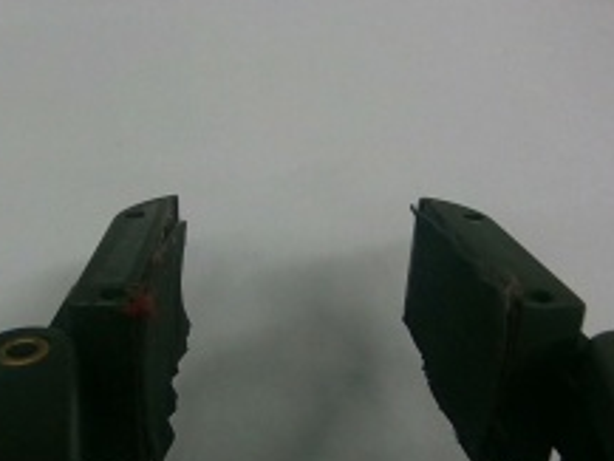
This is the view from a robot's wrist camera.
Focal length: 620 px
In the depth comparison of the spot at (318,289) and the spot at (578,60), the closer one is the spot at (318,289).
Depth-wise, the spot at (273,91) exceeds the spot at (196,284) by 3 centimeters.
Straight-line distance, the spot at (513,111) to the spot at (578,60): 3 centimeters.
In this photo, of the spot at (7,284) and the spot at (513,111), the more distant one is the spot at (513,111).
